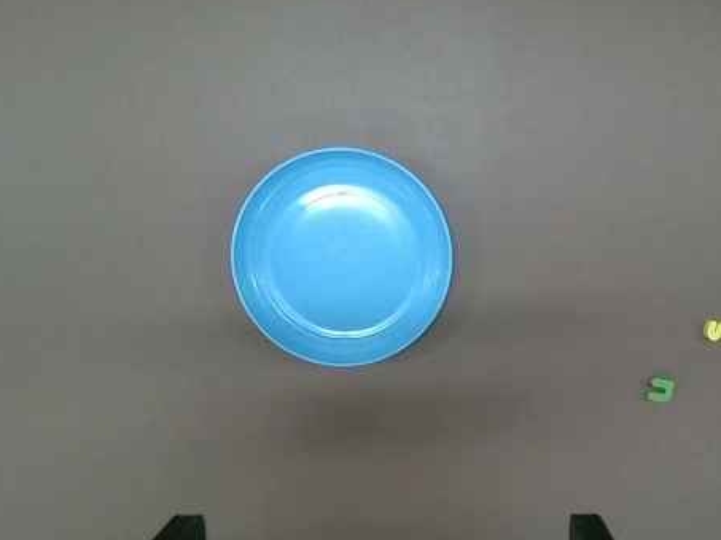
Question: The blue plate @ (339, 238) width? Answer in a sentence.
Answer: The breadth of the blue plate @ (339, 238) is about 7.8 inches.

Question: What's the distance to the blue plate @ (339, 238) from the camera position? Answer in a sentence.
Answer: The depth of the blue plate @ (339, 238) is 22.5 inches.

